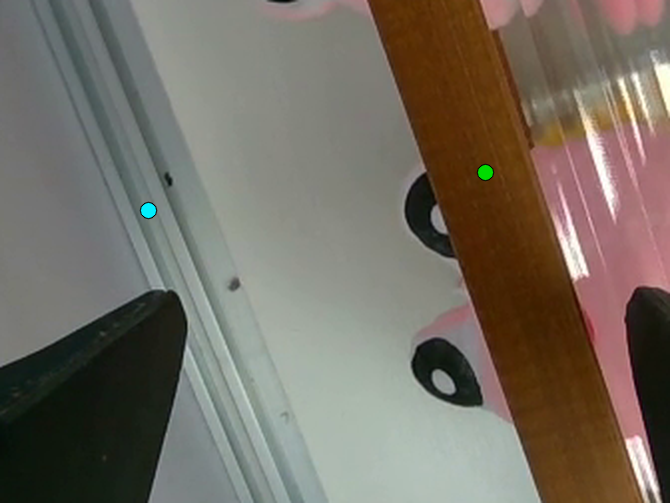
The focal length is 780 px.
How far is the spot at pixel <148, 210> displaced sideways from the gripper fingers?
162 mm to the left
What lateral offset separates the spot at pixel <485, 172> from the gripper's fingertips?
16 mm to the right
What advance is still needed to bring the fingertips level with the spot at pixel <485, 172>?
Roughly 19 mm
